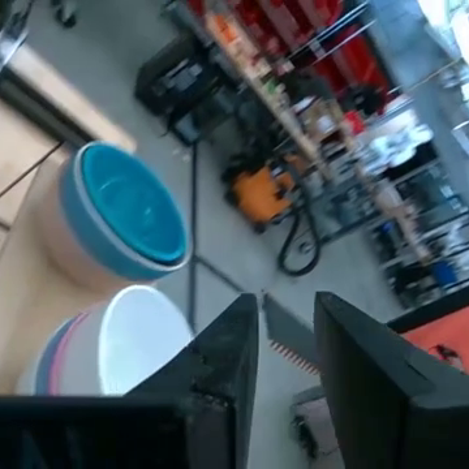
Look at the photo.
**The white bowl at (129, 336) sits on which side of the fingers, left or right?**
left

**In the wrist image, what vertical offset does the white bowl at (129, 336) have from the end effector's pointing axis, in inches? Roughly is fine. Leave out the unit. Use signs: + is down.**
5

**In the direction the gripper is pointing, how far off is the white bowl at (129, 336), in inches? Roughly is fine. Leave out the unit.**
7

